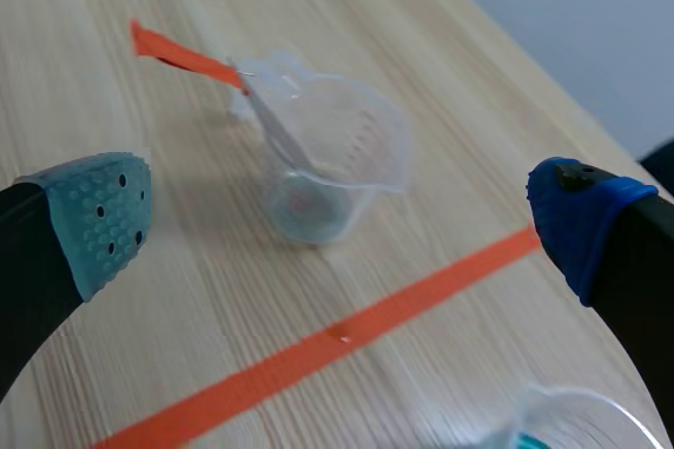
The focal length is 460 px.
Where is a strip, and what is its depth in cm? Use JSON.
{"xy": [200, 413], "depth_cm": 23.3}
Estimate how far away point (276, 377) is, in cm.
25.5
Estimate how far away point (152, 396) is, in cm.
23.2
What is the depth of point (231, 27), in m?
0.440
